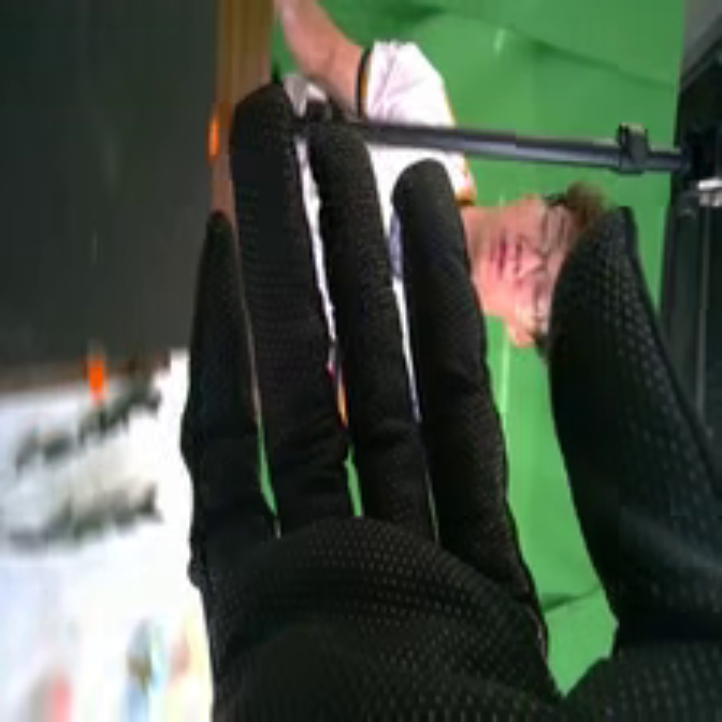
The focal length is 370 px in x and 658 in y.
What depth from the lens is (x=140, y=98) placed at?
250 millimetres

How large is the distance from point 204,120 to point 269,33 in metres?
0.17

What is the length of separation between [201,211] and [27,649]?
0.706 feet

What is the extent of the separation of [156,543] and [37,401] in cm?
11.5

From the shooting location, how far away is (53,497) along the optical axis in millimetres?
199

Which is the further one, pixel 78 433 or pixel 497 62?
pixel 497 62

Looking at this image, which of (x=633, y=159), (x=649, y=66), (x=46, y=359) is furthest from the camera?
(x=649, y=66)

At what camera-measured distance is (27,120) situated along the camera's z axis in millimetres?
178

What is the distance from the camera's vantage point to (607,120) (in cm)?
124.6

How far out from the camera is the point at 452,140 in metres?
0.47

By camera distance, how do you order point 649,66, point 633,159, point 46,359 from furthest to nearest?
1. point 649,66
2. point 633,159
3. point 46,359

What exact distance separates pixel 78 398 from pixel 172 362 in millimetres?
83

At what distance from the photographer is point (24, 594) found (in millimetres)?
187

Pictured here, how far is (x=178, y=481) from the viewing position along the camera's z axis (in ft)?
1.00

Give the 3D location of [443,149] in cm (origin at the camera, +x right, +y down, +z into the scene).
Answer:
(10.1, -15.1, 46.9)

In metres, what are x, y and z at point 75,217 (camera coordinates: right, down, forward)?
(-0.165, -0.045, 0.206)

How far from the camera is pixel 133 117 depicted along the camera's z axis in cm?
24.5

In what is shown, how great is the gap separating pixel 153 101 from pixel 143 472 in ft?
0.50

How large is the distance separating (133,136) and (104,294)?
65 millimetres

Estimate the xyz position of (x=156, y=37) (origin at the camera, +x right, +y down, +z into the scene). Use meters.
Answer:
(-0.152, -0.132, 0.263)

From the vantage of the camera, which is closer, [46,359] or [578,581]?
[46,359]

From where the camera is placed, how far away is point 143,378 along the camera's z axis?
0.864ft

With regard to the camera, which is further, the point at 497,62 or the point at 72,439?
the point at 497,62
